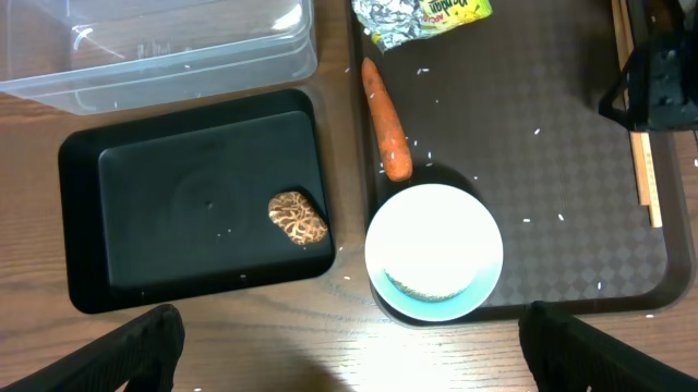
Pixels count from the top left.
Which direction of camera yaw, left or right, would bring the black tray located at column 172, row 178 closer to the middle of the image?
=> left
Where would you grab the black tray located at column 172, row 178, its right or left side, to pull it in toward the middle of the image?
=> right
